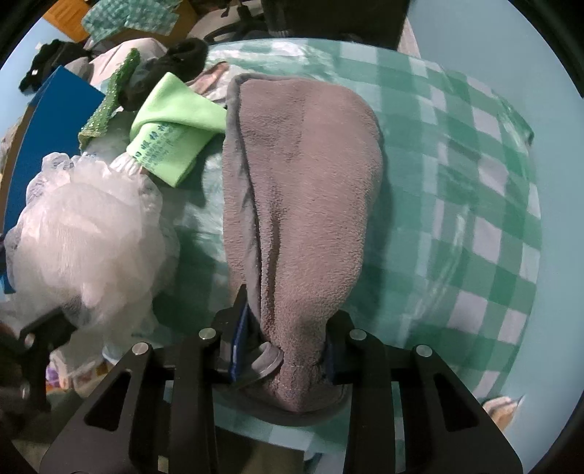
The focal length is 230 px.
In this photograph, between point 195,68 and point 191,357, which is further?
point 195,68

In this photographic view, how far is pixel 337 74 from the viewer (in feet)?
0.510

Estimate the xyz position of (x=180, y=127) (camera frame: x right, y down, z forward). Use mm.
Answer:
(-76, -81, 142)

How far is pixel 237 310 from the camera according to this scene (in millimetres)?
93

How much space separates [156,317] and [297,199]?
160 millimetres

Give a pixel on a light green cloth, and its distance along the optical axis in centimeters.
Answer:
(175, 127), 14.0 centimeters

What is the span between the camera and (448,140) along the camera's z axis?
0.135m

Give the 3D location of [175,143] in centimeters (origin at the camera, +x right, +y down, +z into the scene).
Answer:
(-7.9, -6.8, 14.2)

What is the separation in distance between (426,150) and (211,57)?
0.235m

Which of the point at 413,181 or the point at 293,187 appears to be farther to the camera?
the point at 413,181

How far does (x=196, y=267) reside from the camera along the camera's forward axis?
165 mm

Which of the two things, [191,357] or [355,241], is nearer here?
[191,357]

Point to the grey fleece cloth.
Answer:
[303,189]

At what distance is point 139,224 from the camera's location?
0.127 metres

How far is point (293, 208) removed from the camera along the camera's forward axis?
0.364 feet

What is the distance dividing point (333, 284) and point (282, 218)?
43 millimetres

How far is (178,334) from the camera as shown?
16.4 centimetres

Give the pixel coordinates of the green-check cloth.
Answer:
(475, 189)

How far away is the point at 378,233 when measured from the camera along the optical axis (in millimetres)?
143

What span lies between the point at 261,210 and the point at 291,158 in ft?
0.118
